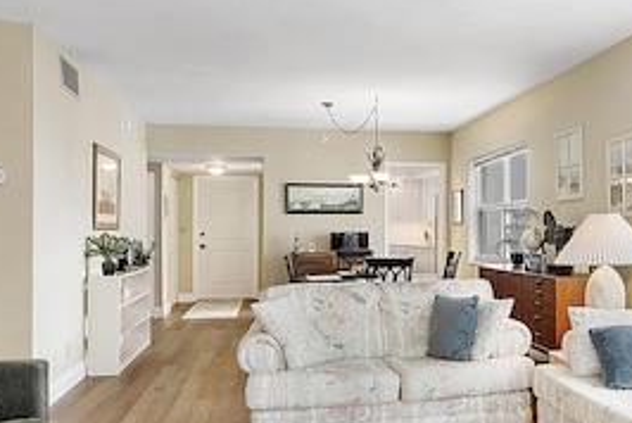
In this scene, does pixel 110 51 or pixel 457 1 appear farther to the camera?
pixel 110 51

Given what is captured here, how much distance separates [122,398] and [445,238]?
5251 millimetres

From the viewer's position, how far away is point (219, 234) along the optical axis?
11195 mm

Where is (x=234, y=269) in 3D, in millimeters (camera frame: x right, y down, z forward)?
(-1184, 916, 11148)

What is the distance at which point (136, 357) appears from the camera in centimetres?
671

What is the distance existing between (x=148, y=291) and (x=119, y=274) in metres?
1.24

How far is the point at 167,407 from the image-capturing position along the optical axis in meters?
4.85

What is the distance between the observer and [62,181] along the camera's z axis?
5.58 m

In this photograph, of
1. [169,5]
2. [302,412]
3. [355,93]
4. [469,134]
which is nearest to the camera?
[302,412]

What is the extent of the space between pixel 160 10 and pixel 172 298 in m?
6.57

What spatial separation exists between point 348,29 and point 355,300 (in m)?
1.81

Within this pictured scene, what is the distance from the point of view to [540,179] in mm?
6168

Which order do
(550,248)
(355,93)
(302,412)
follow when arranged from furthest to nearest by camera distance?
(355,93) > (550,248) > (302,412)

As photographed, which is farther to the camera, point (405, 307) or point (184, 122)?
point (184, 122)

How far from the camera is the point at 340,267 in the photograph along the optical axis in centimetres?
866

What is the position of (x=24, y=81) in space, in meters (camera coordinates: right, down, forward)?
(-1.82, -0.83, 4.91)

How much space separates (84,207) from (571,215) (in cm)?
406

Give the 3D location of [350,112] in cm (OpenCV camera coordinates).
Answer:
(44, -111, 788)

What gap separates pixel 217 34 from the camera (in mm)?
4953

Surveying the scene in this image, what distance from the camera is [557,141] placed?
19.0 feet

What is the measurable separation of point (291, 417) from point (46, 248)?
2.40 m

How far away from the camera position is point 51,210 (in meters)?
5.28
